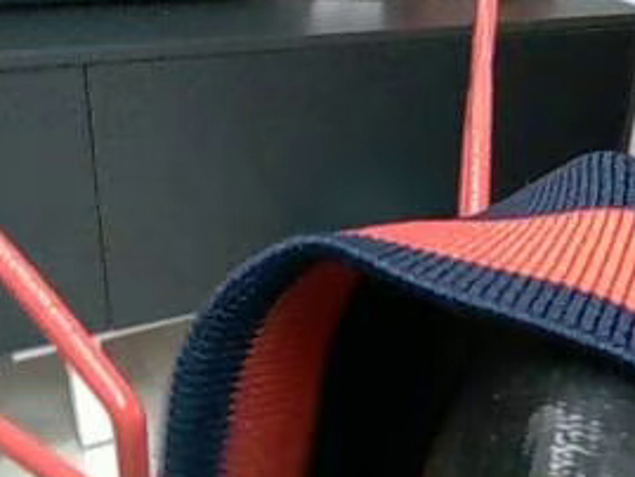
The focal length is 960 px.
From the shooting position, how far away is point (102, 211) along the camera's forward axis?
1074 millimetres

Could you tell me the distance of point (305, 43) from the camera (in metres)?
1.083

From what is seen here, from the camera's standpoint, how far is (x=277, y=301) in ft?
0.228

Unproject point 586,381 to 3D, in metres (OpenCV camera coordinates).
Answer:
(0.016, 0.009, 0.057)

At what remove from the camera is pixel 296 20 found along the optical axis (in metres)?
1.134

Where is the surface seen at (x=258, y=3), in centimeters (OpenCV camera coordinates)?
(-6.7, -28.6, 119.6)

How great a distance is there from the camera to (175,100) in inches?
41.29

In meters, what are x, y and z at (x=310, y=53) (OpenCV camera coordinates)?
(-0.004, -0.207, 1.090)

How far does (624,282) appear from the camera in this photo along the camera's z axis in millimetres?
61

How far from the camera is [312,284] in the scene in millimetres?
70

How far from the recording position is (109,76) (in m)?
1.006

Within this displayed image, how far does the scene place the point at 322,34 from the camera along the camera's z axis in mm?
1093
